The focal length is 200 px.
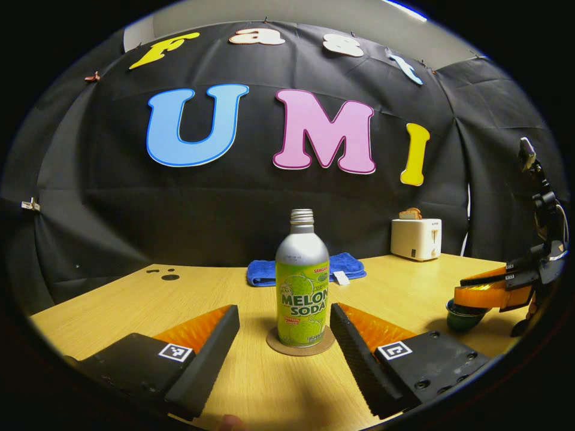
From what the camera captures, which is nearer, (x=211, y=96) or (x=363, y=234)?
(x=211, y=96)

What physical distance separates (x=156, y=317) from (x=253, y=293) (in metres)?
0.23

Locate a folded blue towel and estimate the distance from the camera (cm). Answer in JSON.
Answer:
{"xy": [265, 270], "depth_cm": 49.9}

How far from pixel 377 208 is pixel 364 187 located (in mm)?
105

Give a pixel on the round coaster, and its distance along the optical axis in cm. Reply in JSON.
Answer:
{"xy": [300, 347], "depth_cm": 20.1}

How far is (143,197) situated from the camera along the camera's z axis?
465 mm

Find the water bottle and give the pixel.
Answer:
(302, 281)

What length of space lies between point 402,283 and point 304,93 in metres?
0.71

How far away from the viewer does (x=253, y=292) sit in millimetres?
412

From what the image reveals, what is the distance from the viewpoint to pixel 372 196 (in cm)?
63.3

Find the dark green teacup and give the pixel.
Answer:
(460, 318)

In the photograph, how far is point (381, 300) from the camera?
1.072ft

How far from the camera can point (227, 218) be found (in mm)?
541

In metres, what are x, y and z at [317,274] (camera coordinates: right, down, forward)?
(0.032, 0.072, 0.197)

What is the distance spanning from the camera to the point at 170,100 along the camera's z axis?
42.6 centimetres

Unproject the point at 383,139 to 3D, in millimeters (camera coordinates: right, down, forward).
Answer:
(365, -329, 613)

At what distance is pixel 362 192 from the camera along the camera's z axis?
0.62 metres

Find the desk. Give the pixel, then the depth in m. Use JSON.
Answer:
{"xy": [199, 287], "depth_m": 0.408}

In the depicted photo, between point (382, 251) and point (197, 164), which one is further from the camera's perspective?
point (382, 251)

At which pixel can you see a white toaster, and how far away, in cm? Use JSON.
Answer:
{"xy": [415, 237], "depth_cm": 57.1}

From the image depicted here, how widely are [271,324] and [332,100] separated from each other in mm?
742

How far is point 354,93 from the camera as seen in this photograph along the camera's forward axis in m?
0.57

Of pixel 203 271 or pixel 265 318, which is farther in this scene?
pixel 203 271
